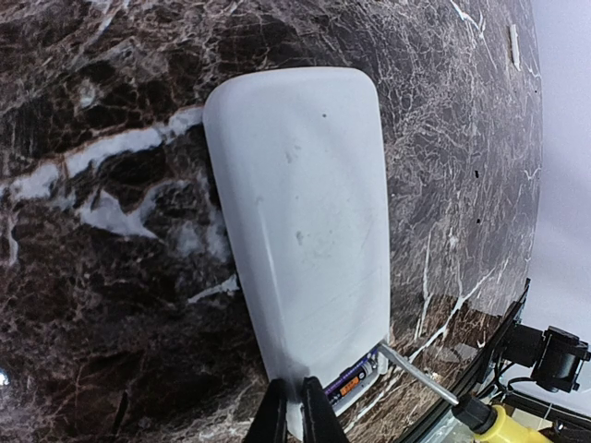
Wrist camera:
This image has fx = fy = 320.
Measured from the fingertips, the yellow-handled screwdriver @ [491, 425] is 9 cm away.
